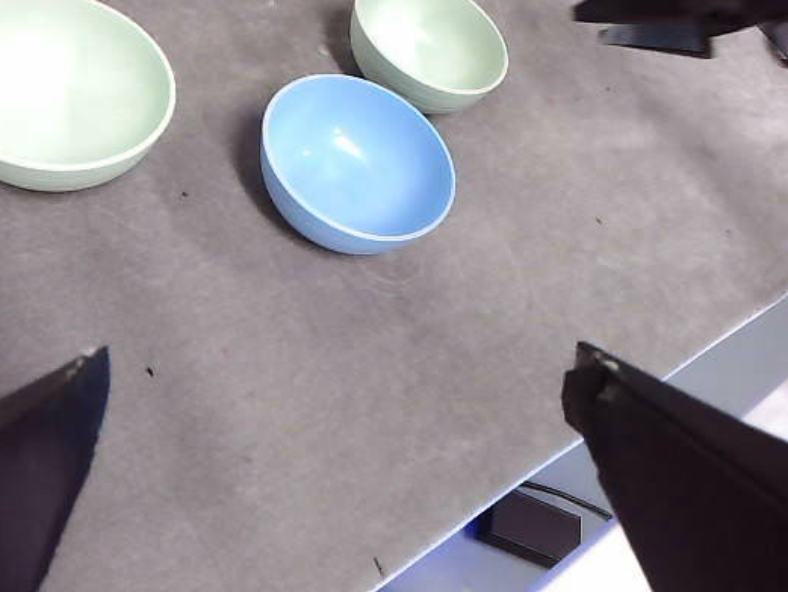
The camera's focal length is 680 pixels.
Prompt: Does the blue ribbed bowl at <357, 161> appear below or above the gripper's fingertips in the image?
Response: Above.

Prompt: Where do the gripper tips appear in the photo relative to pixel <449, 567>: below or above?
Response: Above.

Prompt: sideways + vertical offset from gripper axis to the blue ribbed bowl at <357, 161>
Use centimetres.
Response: Right by 1.2 cm / down by 5.8 cm.

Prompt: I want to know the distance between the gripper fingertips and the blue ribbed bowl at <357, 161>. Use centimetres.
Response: 38.0 cm.

